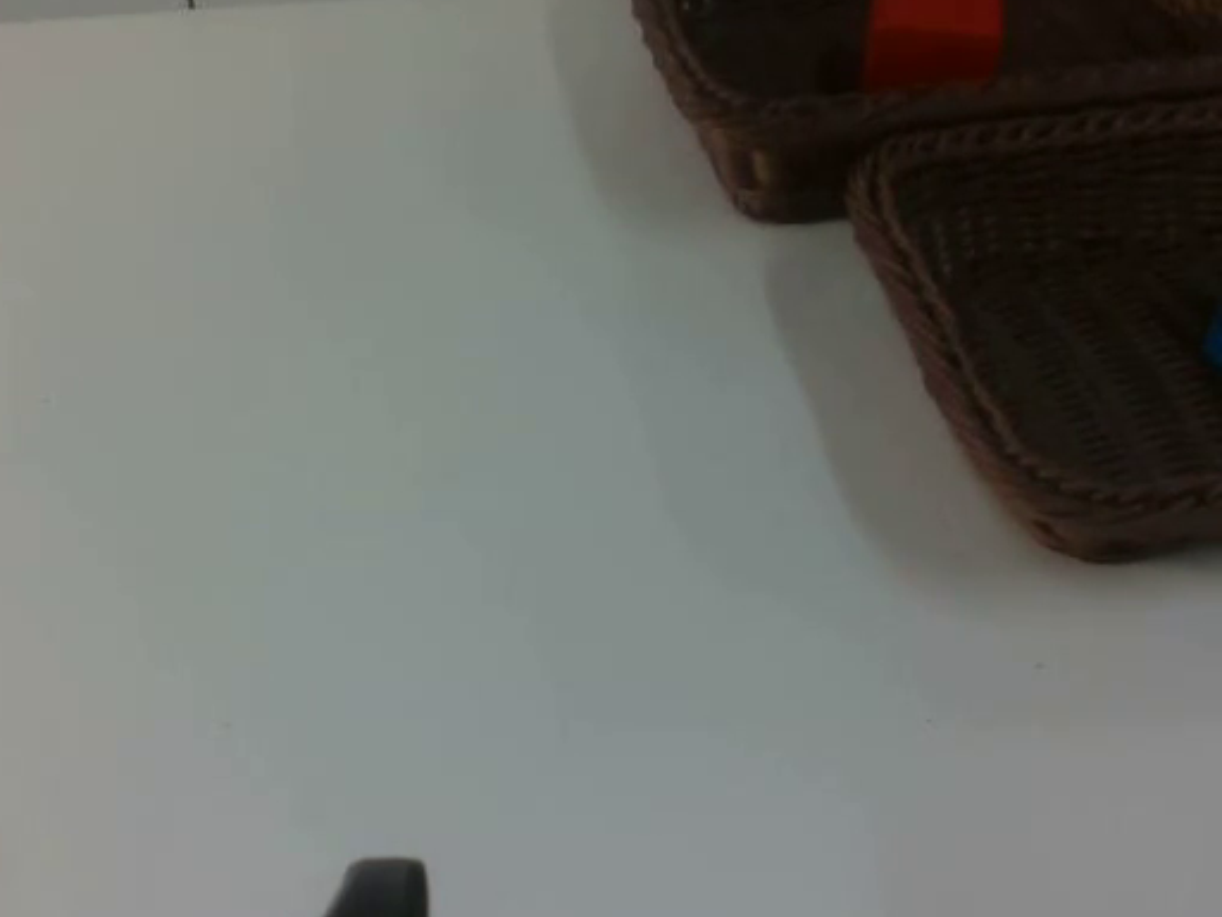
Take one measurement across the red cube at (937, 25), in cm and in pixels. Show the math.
True size ≈ 5.1 cm
Edges: (870, 25), (1001, 25)
Size in pixels = 1001 - 870 = 131 px
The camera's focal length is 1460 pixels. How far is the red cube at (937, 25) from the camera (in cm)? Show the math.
Depth = focal length × true size / size in pixels = 1460 × 5.1 / 131 = 56.8 cm
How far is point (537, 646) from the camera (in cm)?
48.4
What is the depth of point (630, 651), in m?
0.481
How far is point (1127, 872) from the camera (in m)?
0.425
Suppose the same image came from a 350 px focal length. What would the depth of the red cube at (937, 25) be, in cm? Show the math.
Depth = focal length × true size / size in pixels = 350 × 5.1 / 131 = 13.6 cm
